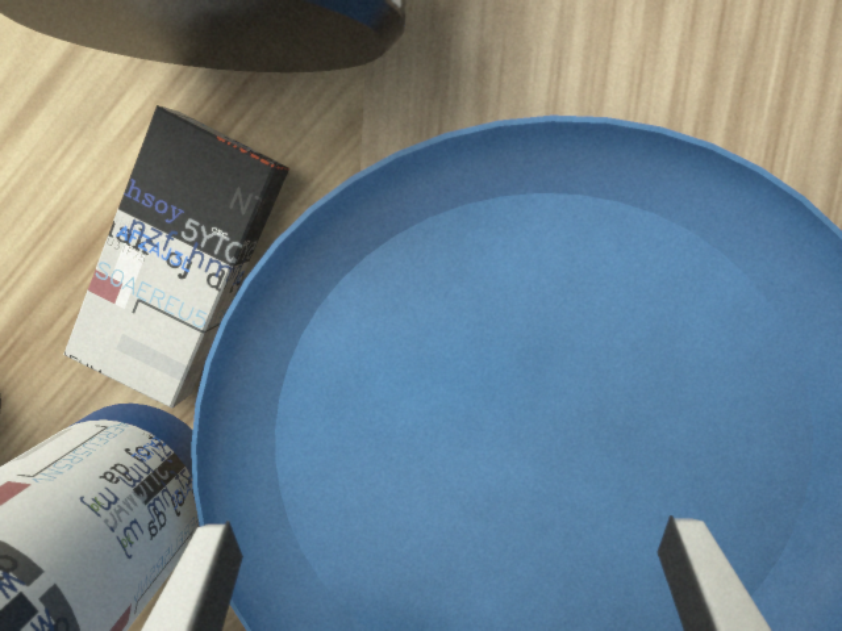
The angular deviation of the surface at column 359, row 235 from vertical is 53°.
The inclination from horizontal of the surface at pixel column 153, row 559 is 90°.
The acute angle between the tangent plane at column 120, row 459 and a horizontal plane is 90°.
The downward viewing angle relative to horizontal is 77°.
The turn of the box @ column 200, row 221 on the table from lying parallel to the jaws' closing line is 61°.
